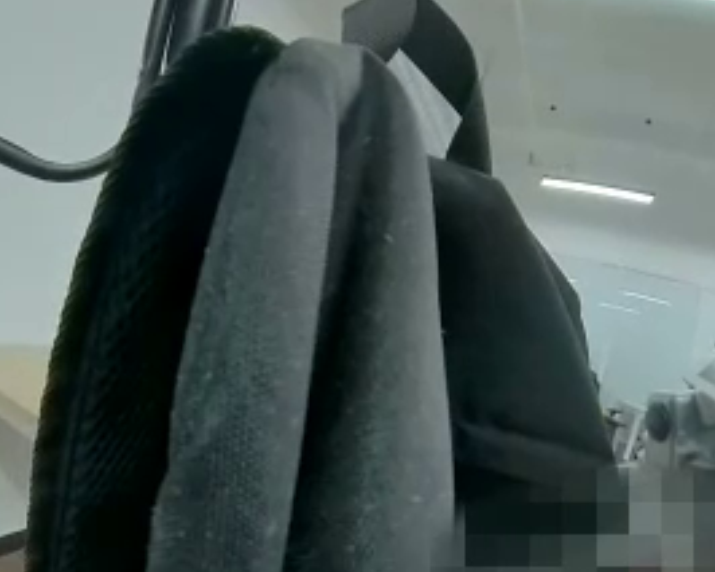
What's the range from the camera to point (560,229), in millimetres? 5431 millimetres
Estimate depth: point (305,506). Give it in millimetres. 62 millimetres
Tell me by how much point (1,89) is farther from the camera than point (323,361). Give it in millimetres. 760 millimetres
Estimate the camera's range to point (584,221). Give it in millimetres. 5299 millimetres
What's the distance to point (310,425) from the camera position, in millimetres? 69 millimetres
Determine the distance from point (1,89) to point (584,221). Give it in millimetres. 5833 millimetres
Give me the range from the camera to point (106,130). Give it in millimetres. 1179 millimetres
